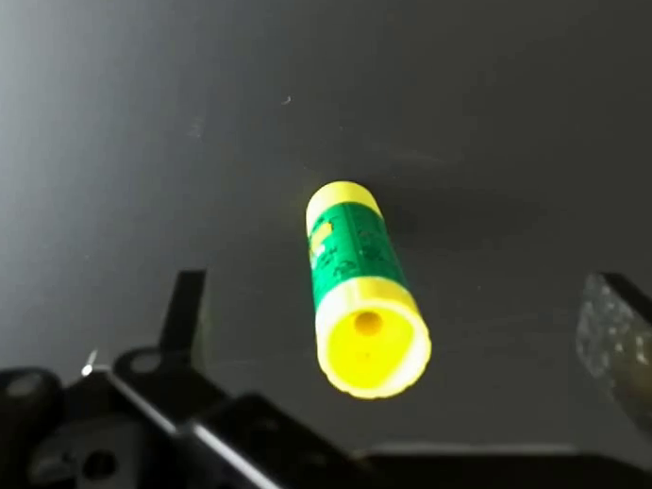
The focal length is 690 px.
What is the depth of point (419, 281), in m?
0.310
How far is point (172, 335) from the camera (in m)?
0.125
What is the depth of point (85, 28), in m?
0.275
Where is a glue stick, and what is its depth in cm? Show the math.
Position in the image: (373, 333)
Opposite edges: (314, 293), (406, 285)
Apparent size = sqrt((406 - 314)^2 + (293 - 285)^2) = 92 px
Actual size ≈ 3.0 cm
Distance from the camera = focal length * actual size / apparent size = 690 * 3.0 / 92 = 22.5 cm
